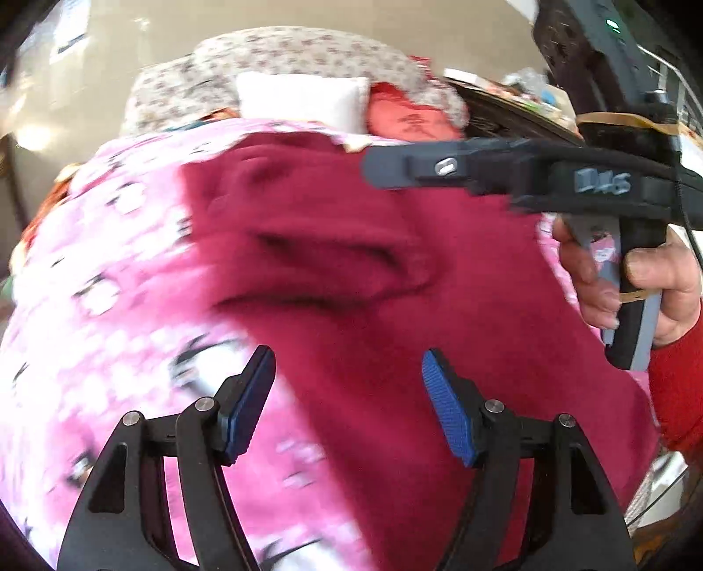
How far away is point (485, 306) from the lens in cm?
24.1

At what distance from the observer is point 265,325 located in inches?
6.69

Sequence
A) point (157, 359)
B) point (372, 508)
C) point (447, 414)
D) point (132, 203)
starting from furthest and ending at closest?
1. point (132, 203)
2. point (157, 359)
3. point (372, 508)
4. point (447, 414)

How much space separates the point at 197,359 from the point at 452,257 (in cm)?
25.2

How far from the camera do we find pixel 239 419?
72mm

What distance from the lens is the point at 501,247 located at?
292 mm

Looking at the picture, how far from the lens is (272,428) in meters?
0.146

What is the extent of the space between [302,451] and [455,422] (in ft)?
0.351

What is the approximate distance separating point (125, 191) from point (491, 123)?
4.700ft

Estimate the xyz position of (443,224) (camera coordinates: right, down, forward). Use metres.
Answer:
(0.108, -0.071, 0.288)

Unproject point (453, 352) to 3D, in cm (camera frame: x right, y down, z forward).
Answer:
(8.4, 5.2, 20.2)

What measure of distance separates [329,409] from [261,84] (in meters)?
0.852

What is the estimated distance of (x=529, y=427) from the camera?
0.063 metres

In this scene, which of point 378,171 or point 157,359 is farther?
point 157,359

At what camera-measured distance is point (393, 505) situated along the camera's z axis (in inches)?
4.76

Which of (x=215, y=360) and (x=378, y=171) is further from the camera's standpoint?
(x=215, y=360)

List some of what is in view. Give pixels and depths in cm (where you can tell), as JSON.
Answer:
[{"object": "dark red fleece sweater", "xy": [396, 308], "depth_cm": 21.8}, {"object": "pink penguin-print blanket", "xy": [110, 308]}]

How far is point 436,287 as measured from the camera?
0.807 feet
